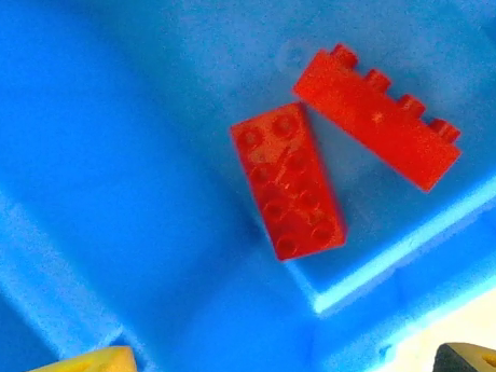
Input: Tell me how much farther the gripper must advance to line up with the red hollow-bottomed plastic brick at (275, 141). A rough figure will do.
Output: Approx. 0.11 metres
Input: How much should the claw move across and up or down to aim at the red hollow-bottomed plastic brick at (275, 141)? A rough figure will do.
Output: 0.00 metres left / 0.02 metres up
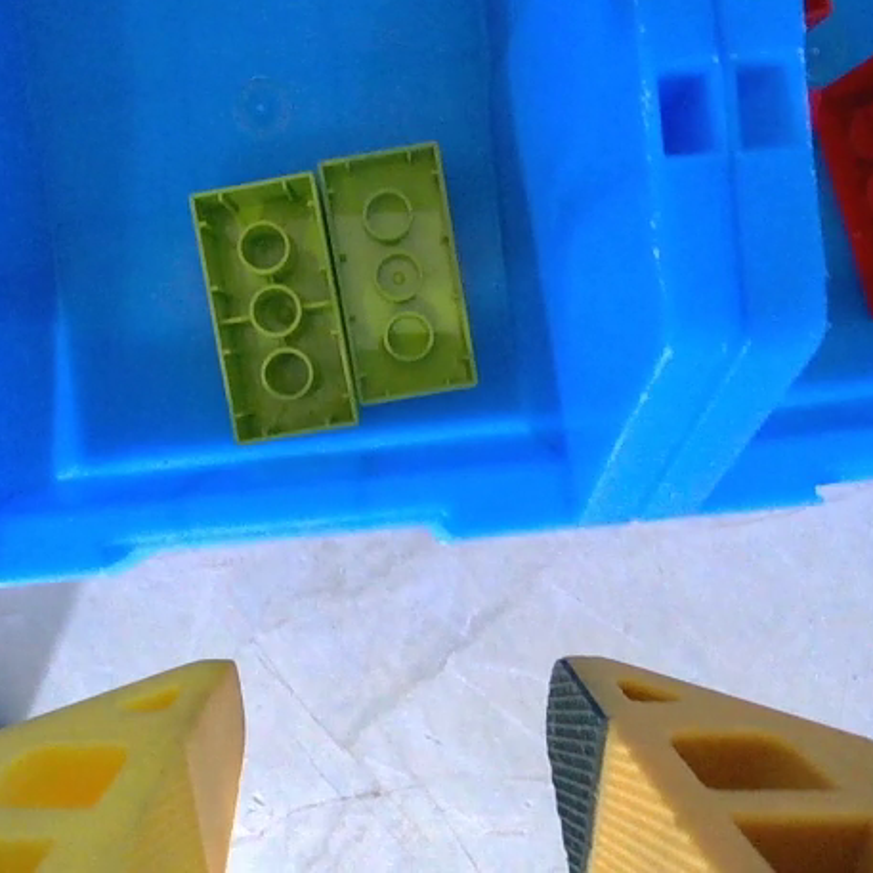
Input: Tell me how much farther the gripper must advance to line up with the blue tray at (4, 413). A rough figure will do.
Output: Approx. 0.10 metres
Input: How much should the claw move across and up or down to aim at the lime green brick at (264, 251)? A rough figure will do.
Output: 0.03 metres left / 0.03 metres up
